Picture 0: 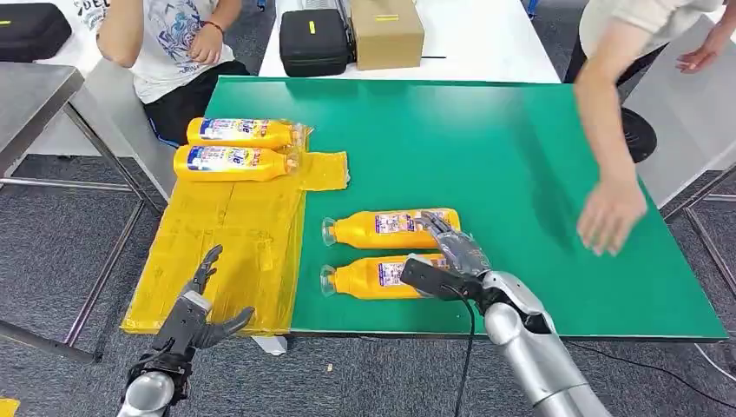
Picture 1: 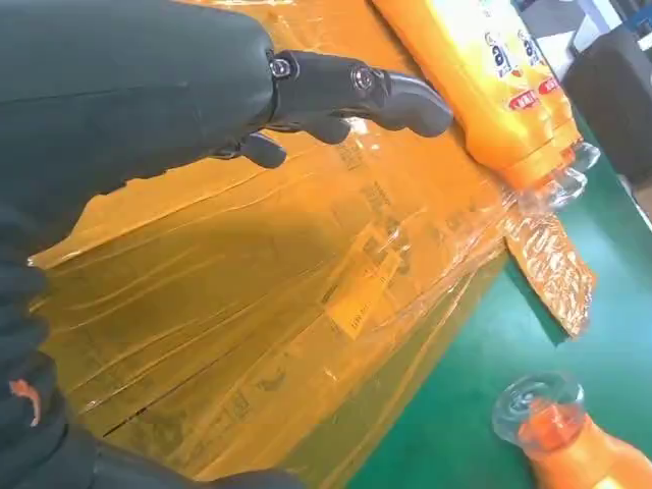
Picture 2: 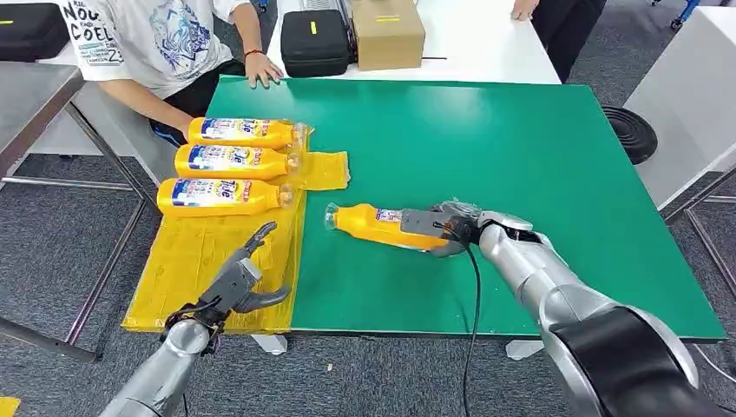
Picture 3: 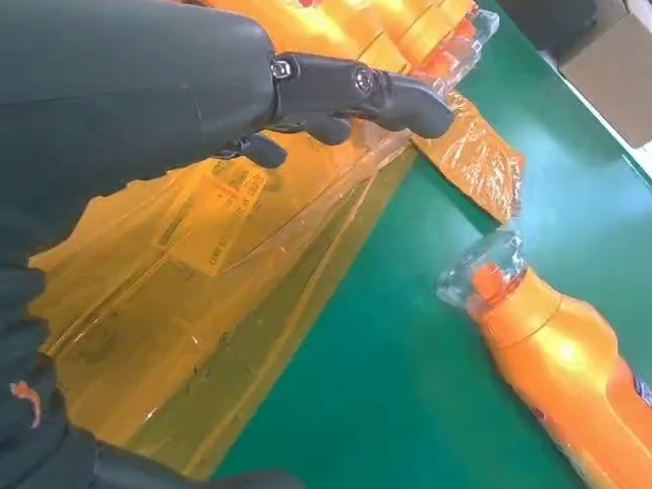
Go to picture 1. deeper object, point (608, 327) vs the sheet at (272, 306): Point (608, 327)
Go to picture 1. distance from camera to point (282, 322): 9.1 inches
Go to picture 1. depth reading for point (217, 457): 7.4 inches
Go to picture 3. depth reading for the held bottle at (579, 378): 9.5 inches
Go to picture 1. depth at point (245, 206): 9.7 inches
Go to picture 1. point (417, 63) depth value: 16.0 inches
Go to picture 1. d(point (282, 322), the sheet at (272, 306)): 0.4 inches
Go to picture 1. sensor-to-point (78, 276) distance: 7.3 inches
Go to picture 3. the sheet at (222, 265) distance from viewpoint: 8.6 inches
